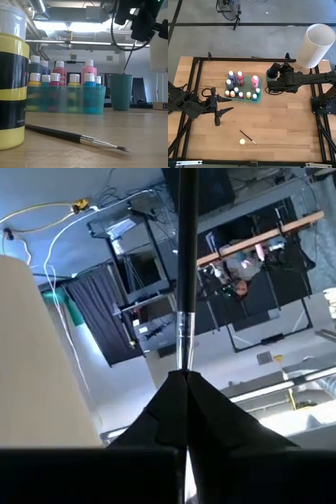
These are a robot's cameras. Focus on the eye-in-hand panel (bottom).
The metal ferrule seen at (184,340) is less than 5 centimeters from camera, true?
No.
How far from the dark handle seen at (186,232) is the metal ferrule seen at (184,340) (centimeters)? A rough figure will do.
4 centimeters.
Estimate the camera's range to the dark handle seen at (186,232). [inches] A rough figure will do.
4 inches.
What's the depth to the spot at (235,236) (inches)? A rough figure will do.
113 inches.
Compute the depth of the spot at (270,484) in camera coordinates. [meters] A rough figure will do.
0.04 meters.
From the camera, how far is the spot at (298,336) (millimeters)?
4193 millimeters.
